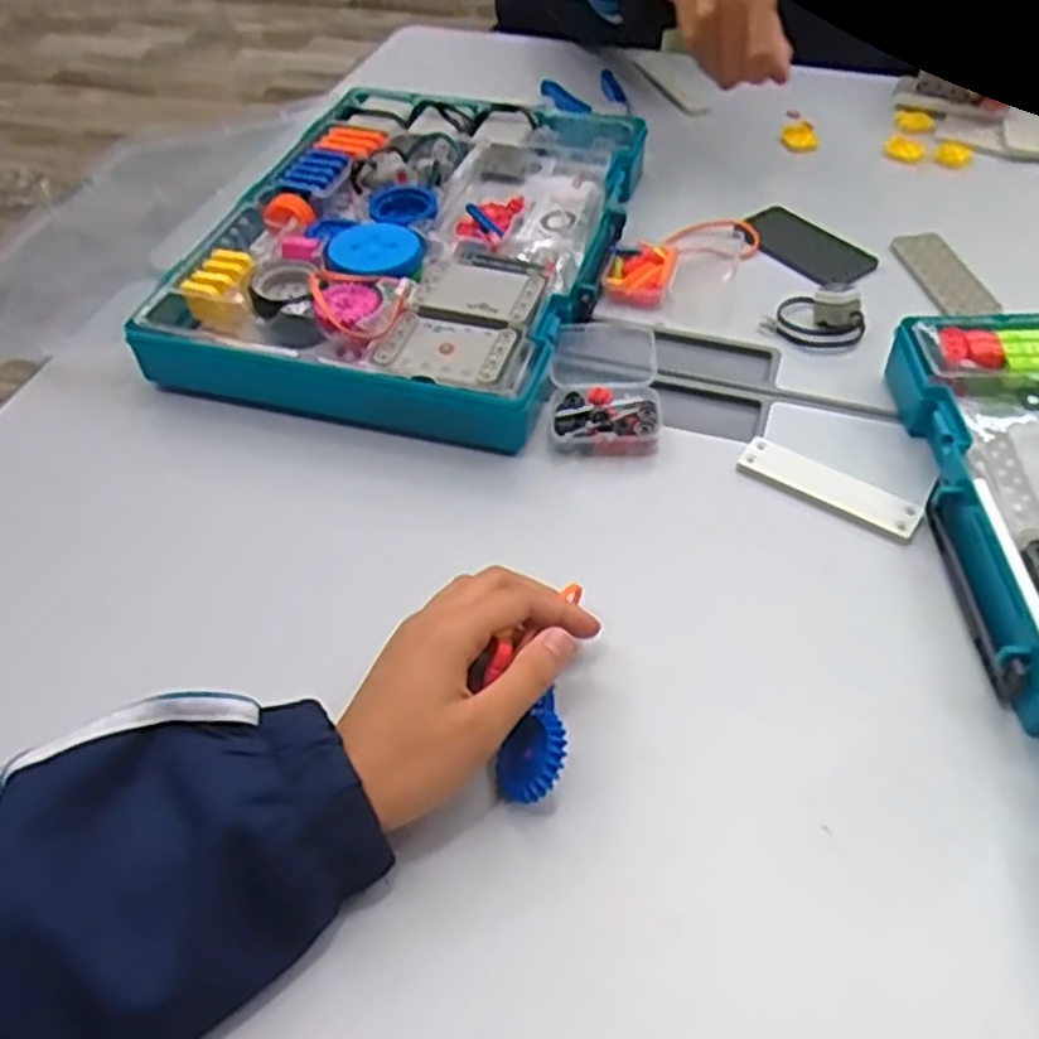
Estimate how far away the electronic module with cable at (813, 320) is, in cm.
59.9
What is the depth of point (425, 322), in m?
0.61
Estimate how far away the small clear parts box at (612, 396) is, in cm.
55.5
